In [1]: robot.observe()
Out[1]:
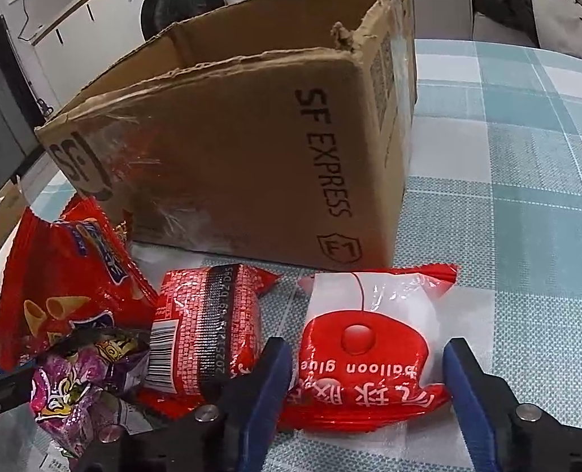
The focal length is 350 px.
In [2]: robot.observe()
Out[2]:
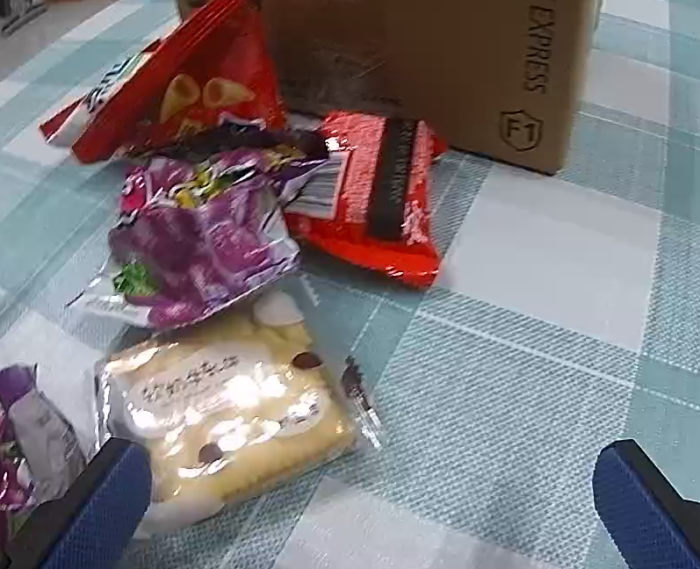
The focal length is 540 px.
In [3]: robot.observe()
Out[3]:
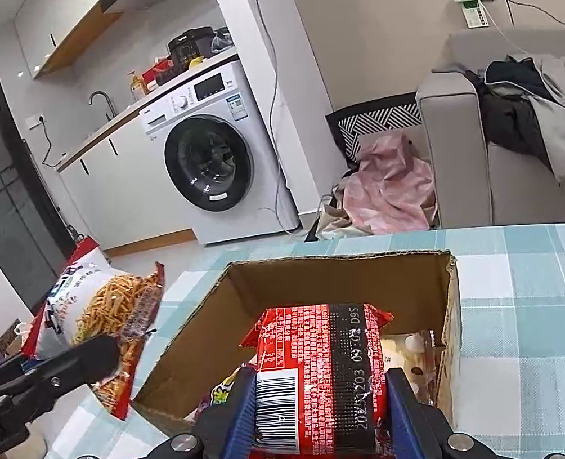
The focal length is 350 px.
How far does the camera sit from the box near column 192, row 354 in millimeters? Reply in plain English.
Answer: I'd say 231mm.
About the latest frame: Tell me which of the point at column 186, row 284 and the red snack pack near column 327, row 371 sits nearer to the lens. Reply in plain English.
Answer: The red snack pack near column 327, row 371 is nearer the lens.
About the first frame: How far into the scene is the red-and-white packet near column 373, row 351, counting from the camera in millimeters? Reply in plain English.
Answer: It's 100mm away.
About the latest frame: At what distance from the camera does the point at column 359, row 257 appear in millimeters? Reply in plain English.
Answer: It's about 223mm away.
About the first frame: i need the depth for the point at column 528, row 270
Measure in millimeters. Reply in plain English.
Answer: Approximately 118mm.
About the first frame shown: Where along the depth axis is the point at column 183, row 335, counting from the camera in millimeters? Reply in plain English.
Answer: The camera is 116mm from the point at column 183, row 335.
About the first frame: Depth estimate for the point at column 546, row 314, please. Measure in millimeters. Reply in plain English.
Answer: It's roughly 103mm from the lens.
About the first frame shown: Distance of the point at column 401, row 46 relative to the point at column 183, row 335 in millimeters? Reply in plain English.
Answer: Around 147mm.
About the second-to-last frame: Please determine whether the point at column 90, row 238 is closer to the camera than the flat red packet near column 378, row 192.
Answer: No
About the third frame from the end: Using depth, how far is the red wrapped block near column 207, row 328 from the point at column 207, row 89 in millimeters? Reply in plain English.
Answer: About 77mm, straight-line.
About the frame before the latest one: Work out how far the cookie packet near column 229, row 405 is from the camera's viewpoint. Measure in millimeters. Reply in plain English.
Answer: It's about 135mm away.
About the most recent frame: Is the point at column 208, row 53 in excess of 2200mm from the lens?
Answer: No
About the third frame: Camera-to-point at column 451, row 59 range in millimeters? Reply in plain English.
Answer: Its depth is about 1348mm.
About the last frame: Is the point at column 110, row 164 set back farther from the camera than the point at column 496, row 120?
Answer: Yes
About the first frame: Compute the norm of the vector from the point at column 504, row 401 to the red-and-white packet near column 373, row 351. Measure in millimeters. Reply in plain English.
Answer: It comes to 43mm.
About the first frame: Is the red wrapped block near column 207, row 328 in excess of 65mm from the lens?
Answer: Yes
